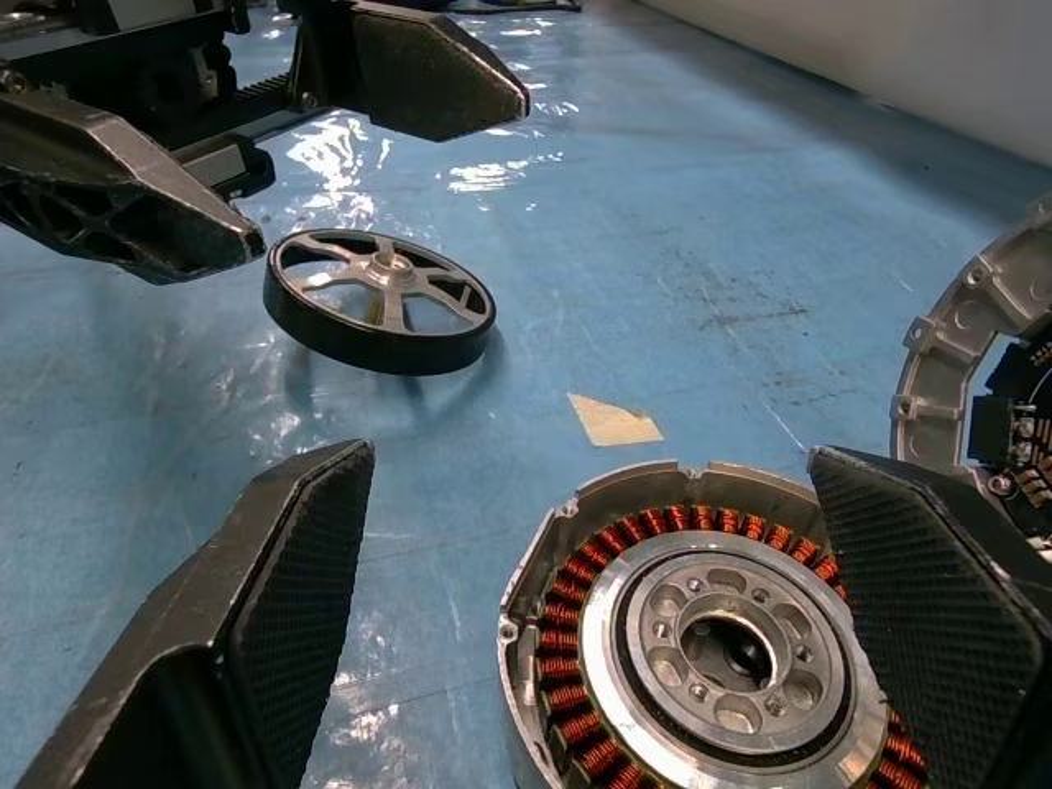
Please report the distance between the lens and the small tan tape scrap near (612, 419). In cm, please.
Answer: Approx. 22.6 centimeters.
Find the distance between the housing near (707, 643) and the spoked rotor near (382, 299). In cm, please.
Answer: Approx. 15.2 centimeters.
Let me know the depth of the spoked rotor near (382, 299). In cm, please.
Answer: Approx. 22.7 centimeters.
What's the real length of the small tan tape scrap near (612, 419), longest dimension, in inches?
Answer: Approx. 1.1 inches.
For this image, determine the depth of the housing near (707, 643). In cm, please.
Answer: Approx. 14.1 centimeters.
